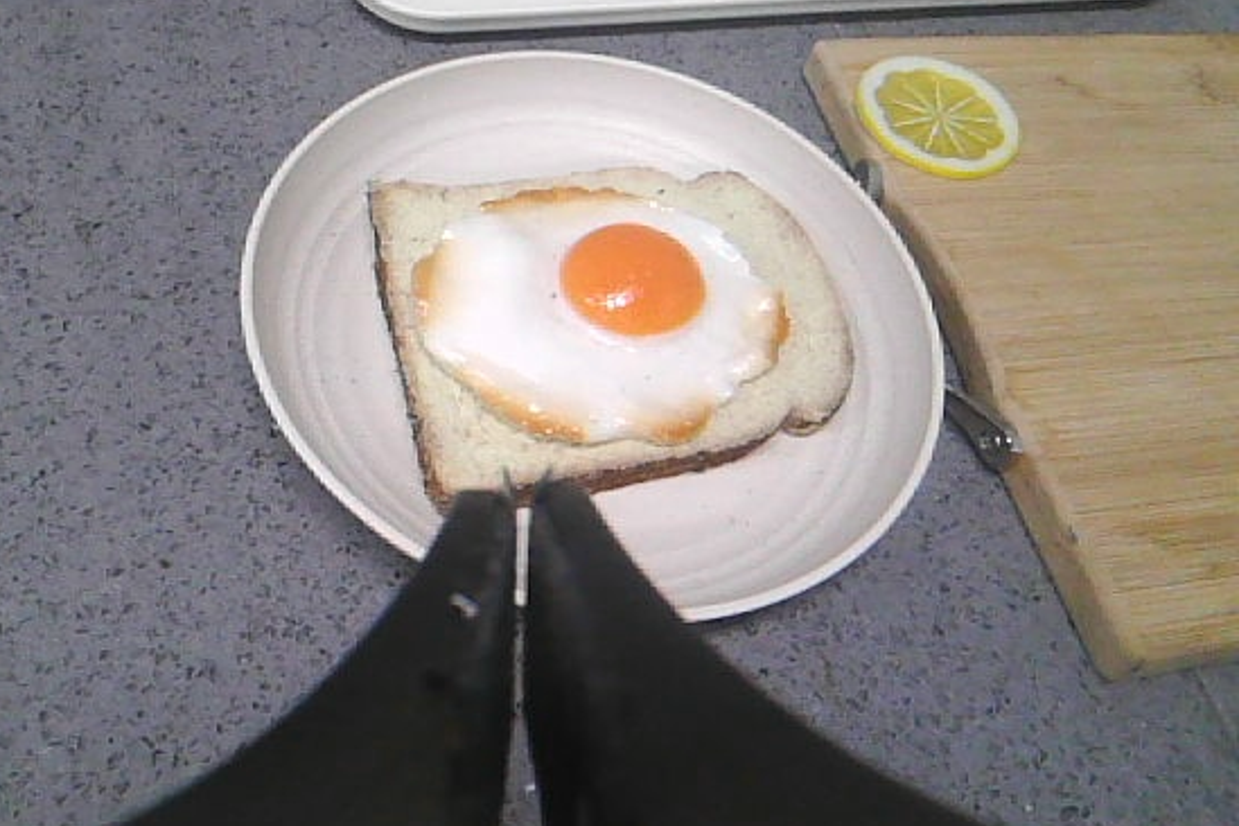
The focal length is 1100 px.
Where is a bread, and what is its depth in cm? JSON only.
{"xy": [468, 447], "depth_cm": 28.5}
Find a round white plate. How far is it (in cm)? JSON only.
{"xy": [734, 538], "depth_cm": 29.4}
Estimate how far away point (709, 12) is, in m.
0.435
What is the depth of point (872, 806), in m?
0.064
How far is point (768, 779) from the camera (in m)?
0.067
